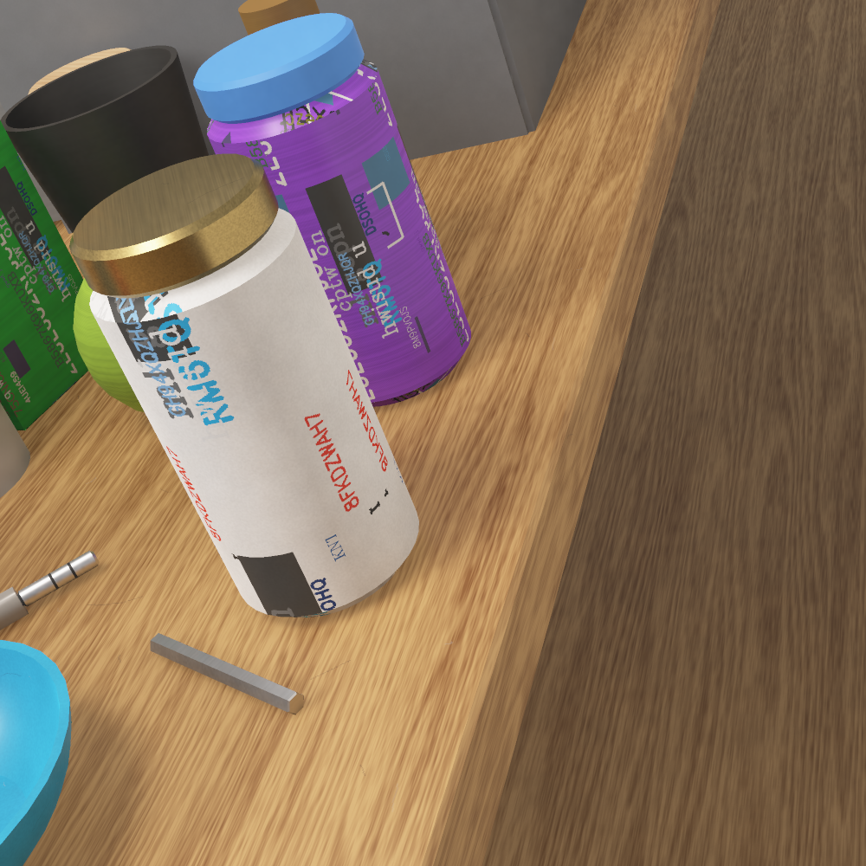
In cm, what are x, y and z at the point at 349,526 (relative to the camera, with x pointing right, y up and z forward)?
(-2.5, -2.8, 40.7)

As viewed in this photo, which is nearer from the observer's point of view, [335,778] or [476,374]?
[335,778]

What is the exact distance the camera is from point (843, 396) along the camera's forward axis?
1695 millimetres

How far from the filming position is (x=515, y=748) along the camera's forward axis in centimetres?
138.8

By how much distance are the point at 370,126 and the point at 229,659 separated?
187 mm

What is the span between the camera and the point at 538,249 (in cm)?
58.9

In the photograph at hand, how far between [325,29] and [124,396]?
16.8 centimetres

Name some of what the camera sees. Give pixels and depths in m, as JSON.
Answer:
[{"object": "plug", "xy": [42, 588], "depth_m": 0.480}]

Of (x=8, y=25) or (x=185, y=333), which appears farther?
(x=8, y=25)

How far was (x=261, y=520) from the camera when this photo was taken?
399mm

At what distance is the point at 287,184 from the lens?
46.6 centimetres

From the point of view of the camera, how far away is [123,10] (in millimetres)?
711

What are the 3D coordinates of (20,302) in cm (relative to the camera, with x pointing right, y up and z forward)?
(-18.3, 5.8, 60.1)

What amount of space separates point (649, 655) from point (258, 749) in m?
1.09

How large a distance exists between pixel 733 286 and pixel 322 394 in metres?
1.69

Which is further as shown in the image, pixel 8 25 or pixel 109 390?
pixel 8 25

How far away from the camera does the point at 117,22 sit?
716mm

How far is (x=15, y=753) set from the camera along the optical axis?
0.41 m
